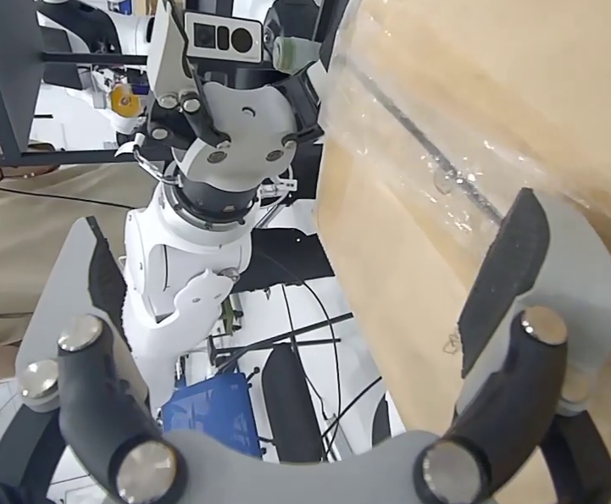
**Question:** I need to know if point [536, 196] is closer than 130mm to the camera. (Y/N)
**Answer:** Y

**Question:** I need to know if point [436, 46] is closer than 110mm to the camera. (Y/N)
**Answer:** N

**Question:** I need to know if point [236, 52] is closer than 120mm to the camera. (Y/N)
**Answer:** N

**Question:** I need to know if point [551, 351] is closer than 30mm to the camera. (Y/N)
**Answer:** N

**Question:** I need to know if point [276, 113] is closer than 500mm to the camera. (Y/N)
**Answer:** Y

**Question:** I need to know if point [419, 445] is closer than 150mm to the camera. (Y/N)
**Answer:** Y

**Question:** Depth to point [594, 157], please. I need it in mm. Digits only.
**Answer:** 94

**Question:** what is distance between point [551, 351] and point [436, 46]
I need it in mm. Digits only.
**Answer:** 118

